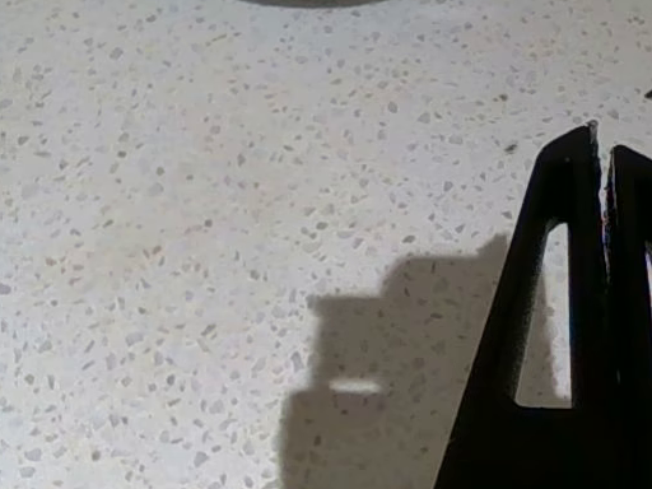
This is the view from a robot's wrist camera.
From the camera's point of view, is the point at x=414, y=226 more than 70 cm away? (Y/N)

N

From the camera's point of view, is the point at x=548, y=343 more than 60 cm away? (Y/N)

N

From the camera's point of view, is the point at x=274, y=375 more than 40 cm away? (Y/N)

N

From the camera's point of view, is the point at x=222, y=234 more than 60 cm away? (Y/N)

N

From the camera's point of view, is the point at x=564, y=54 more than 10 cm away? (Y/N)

Y

